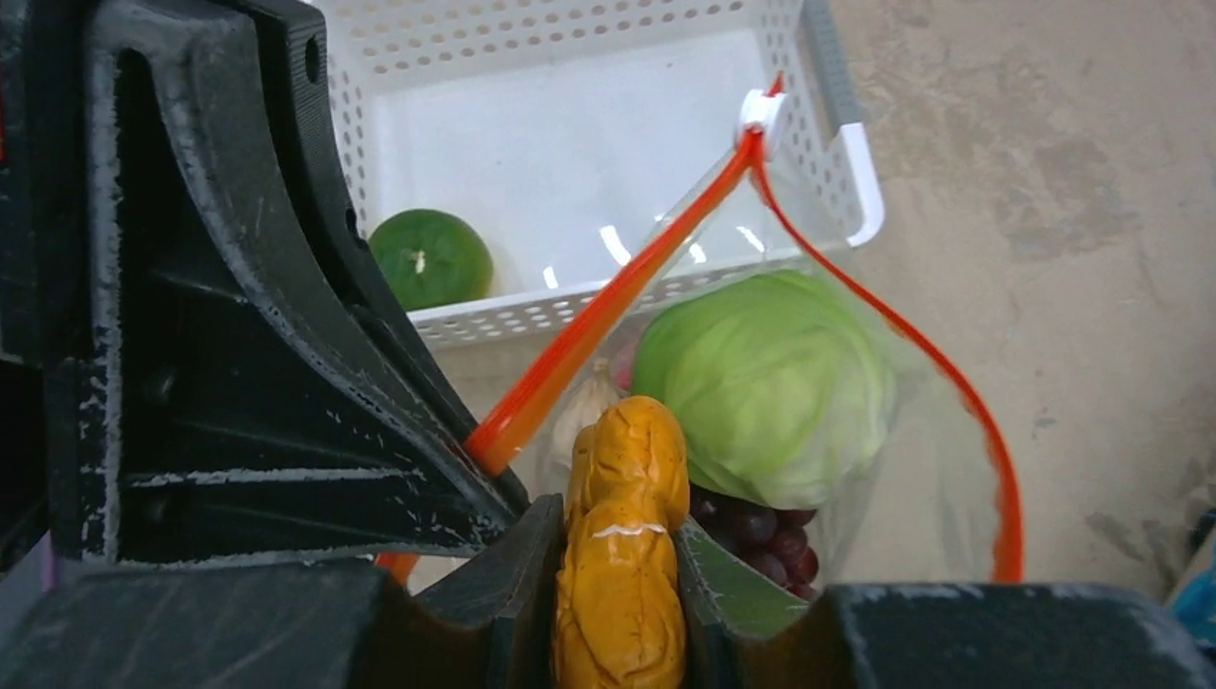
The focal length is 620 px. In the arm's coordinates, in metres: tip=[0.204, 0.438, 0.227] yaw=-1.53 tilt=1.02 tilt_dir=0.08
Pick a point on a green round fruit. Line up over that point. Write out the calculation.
Green round fruit: pixel (428, 250)
Where the gripper would land: (609, 505)
Error right in the picture ≈ -0.109 m
Error up in the picture ≈ 0.144 m
Picture right, in the arm's axes = (cos(yaw), sin(yaw)) = (cos(-1.53), sin(-1.53)) = (0.041, -0.999)
Picture up, in the arm's axes = (-sin(yaw), cos(yaw)) = (0.999, 0.041)
Move = error right × picture right + error up × picture up = -0.109 × (0.041, -0.999) + 0.144 × (0.999, 0.041) = (0.139, 0.115) m
New position = tip + move = (0.204, 0.438) + (0.139, 0.115) = (0.343, 0.553) m
Length of the move = √(0.139² + 0.115²) = 0.180 m
Lined up already (within 0.02 m)? 0.180 ≥ 0.02, so no
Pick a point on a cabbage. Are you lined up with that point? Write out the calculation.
Cabbage: pixel (762, 362)
Where the gripper would land: (609, 505)
Error right in the picture ≈ 0.047 m
Error up in the picture ≈ 0.048 m
Picture right, in the arm's axes = (cos(yaw), sin(yaw)) = (cos(-1.53), sin(-1.53)) = (0.041, -0.999)
Picture up, in the arm's axes = (-sin(yaw), cos(yaw)) = (0.999, 0.041)
Move = error right × picture right + error up × picture up = 0.047 × (0.041, -0.999) + 0.048 × (0.999, 0.041) = (0.050, -0.045) m
New position = tip + move = (0.204, 0.438) + (0.050, -0.045) = (0.254, 0.393) m
Length of the move = √(0.050² + (-0.045)²) = 0.067 m
Lined up (within 0.02 m)? 0.067 ≥ 0.02, so no
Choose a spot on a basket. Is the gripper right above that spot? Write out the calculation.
Basket: pixel (538, 114)
Where the gripper would land: (609, 505)
Error right in the picture ≈ -0.061 m
Error up in the picture ≈ 0.265 m
Picture right, in the arm's axes = (cos(yaw), sin(yaw)) = (cos(-1.53), sin(-1.53)) = (0.041, -0.999)
Picture up, in the arm's axes = (-sin(yaw), cos(yaw)) = (0.999, 0.041)
Move = error right × picture right + error up × picture up = -0.061 × (0.041, -0.999) + 0.265 × (0.999, 0.041) = (0.262, 0.072) m
New position = tip + move = (0.204, 0.438) + (0.262, 0.072) = (0.466, 0.510) m
Length of the move = √(0.262² + 0.072²) = 0.272 m
Lined up (within 0.02 m)? 0.272 ≥ 0.02, so no
